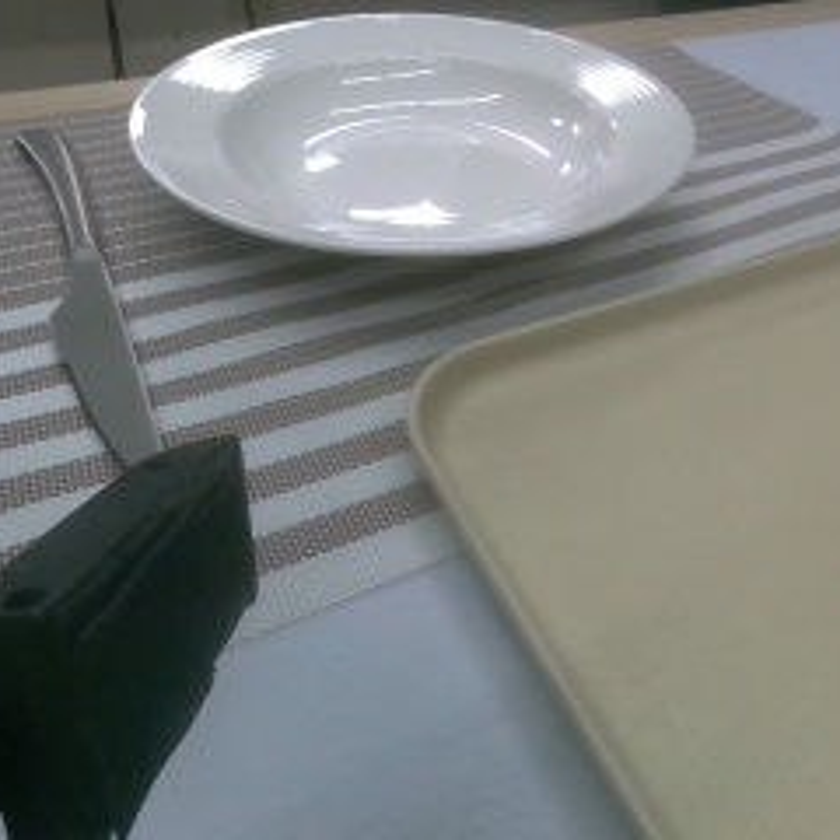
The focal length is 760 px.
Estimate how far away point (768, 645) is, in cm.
17.5
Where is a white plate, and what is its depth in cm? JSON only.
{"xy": [365, 131], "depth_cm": 33.1}
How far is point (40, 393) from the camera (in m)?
0.22
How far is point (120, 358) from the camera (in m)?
0.23
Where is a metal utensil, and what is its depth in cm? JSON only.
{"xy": [92, 341], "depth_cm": 23.0}
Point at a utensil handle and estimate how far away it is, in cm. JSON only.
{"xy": [40, 141], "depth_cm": 31.6}
